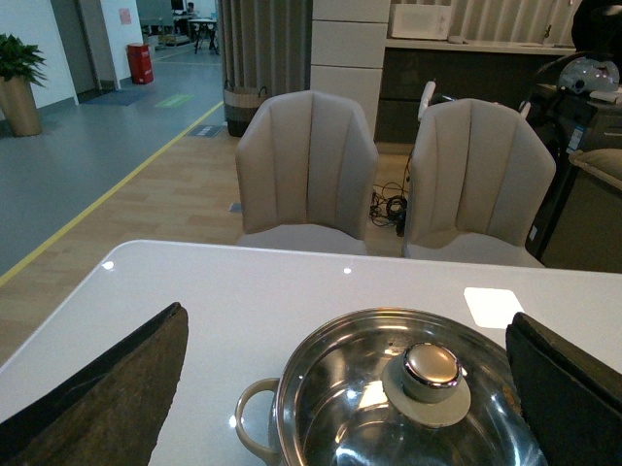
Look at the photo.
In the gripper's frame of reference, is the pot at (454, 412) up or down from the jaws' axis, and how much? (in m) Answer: You'd move 0.193 m down.
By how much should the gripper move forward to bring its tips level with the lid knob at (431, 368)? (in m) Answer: 0.133 m along the approach axis.
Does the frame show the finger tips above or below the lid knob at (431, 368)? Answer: The finger tips appear above the lid knob at (431, 368) in the frame.
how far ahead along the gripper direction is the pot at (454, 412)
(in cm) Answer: That'd be 11.1 cm.
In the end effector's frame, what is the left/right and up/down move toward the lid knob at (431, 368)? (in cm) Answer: It's 8.6 cm right and 17.0 cm down.
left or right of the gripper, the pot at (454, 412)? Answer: The answer is right.
